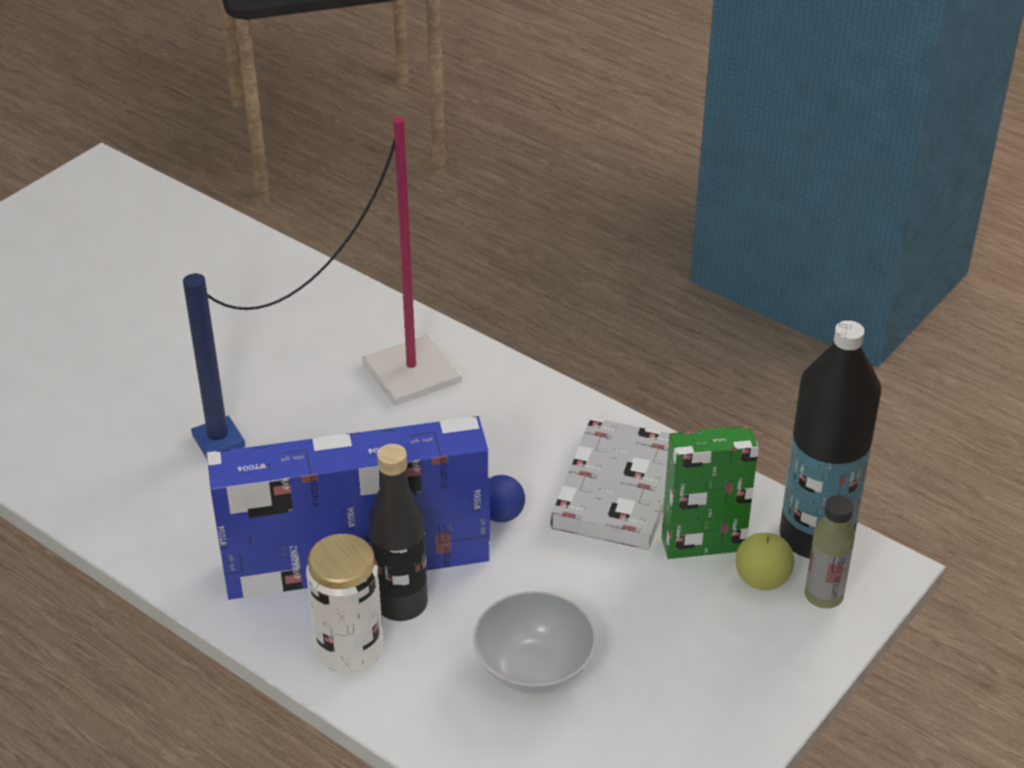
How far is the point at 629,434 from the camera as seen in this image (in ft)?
7.072

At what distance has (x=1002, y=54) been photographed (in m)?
3.096

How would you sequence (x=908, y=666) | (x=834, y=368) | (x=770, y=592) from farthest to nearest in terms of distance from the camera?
1. (x=908, y=666)
2. (x=770, y=592)
3. (x=834, y=368)

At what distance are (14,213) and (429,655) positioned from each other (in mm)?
1043

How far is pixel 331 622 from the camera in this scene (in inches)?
72.80

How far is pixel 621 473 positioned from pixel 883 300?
4.023 feet

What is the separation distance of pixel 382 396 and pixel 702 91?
1971 mm

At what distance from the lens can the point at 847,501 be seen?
1.902 metres

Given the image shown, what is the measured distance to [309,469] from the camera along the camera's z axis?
1892 millimetres

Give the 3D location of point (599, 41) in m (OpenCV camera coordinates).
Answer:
(0.208, -0.815, 4.163)

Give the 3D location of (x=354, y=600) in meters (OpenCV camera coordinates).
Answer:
(-0.165, 0.226, 1.828)

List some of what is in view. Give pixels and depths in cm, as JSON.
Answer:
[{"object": "box", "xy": [708, 491], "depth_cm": 196.7}, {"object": "bottle", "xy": [830, 436], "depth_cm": 190.5}]

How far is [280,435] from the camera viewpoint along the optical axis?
219.3cm

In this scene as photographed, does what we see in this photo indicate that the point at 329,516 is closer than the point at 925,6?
Yes

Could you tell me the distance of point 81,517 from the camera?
2086mm

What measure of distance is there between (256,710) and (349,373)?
2.200 ft

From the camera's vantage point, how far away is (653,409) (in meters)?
3.187

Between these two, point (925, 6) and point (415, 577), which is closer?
point (415, 577)
